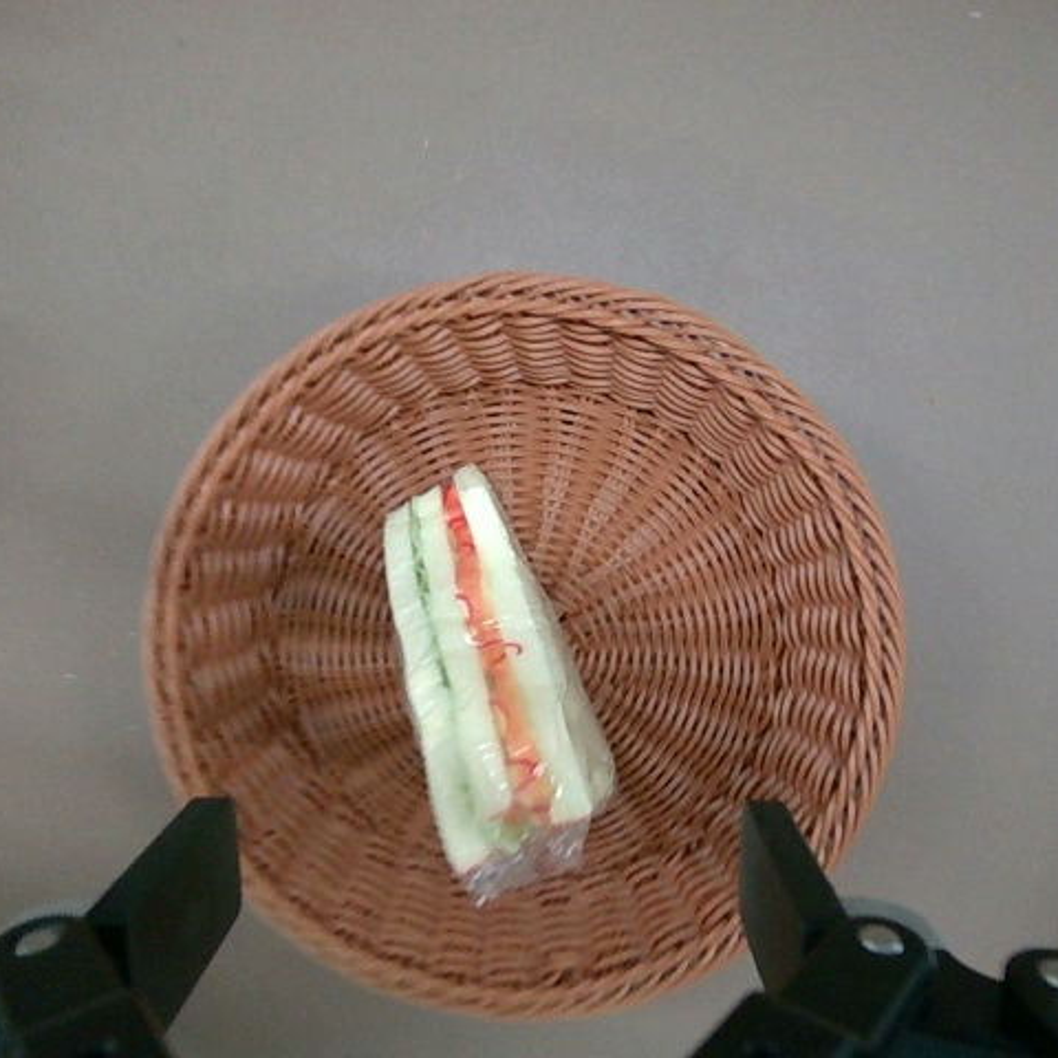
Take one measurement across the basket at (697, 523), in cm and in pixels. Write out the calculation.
True span ≈ 29.2 cm
Opposite edges: (255, 905), (787, 384)
Span in the image = sqrt((787 - 255)^2 + (905 - 384)^2) = 745 px
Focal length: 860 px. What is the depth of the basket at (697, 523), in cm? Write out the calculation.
Distance = focal length * true span / span in the image = 860 * 29.2 / 745 = 33.7 cm
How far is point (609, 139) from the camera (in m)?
0.361
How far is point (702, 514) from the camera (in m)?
0.367
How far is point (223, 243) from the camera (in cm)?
36.7
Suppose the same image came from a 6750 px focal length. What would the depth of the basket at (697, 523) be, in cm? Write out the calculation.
Distance = focal length * true span / span in the image = 6750 * 29.2 / 745 = 264.6 cm
